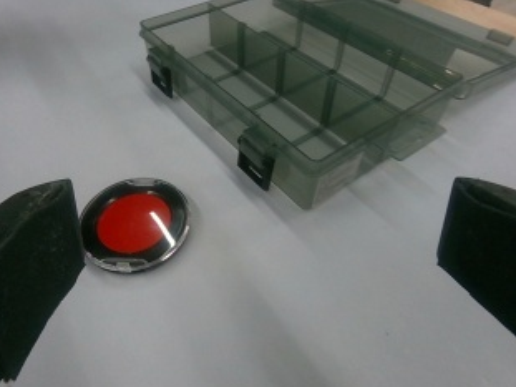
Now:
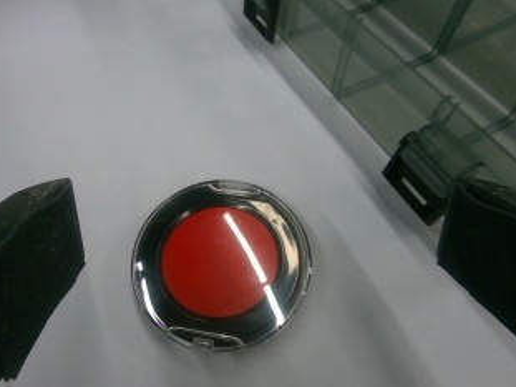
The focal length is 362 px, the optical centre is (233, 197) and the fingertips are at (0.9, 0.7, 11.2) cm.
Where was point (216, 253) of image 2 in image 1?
[133, 219]
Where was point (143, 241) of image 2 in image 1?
[85, 217]
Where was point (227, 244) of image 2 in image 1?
[140, 214]
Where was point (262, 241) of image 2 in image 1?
[162, 210]
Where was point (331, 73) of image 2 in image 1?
[208, 114]
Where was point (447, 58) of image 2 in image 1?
[285, 98]
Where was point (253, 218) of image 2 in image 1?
[156, 198]
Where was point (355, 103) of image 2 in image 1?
[225, 129]
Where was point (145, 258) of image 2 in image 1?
[86, 226]
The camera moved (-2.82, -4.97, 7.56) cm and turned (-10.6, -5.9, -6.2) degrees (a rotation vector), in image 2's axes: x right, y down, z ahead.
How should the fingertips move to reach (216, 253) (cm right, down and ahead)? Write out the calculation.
Match in image 1: (133, 219)
Lens distortion: small
With the camera's turn undone = (133, 219) rotated by (10.6, 5.9, 6.2) degrees = (173, 143)
Shift in y = 143 - 253 = -110 px
Pixels from centre = 143 - 197 = -54 px
Depth = (focal length * move down - pixels from centre * move ahead) / shift = (362 * (-4.97) - (-54) * 7.56) / (-110) = (-1799.14 - (-408.24)) / (-110) = -1390.9 / (-110) = 12.6 cm
Right of the camera = (x - centre x) * depth / focal length = (216 - 233) * 12.6 / 362 = -0.6 cm
Down from the camera = (y - centre y) * depth / focal length = (253 - 197) * 12.6 / 362 = 1.9 cm
Offset = (right, down, depth) - fingertips = (-0.6, 1.9, 12.6) - (0.9, 0.7, 11.2) = (-1.5, 1.2, 1.4) cm
If I closed now, would that point be between the fingertips? maybe
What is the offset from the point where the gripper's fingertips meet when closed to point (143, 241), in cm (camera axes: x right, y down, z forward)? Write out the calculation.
Match in image 1: (85, 217)
Lens distortion: small
With the camera's turn undone = (85, 217) rotated by (10.6, 5.9, 6.2) degrees = (128, 136)
Shift in y = 136 - 241 = -105 px
Pixels from centre = 136 - 197 = -61 px
Depth = (focal length * move down - pixels from centre * move ahead) / shift = (362 * (-4.97) - (-61) * 7.56) / (-105) = (-1799.14 - (-461.16)) / (-105) = -1337.98 / (-105) = 12.7 cm
Right of the camera = (x - centre x) * depth / focal length = (143 - 233) * 12.7 / 362 = -3.2 cm
Down from the camera = (y - centre y) * depth / focal length = (241 - 197) * 12.7 / 362 = 1.5 cm
Offset = (right, down, depth) - fingertips = (-3.2, 1.5, 12.7) - (0.9, 0.7, 11.2) = (-4.1, 0.8, 1.5) cm
If I closed now, would that point be between the fingertips? maybe
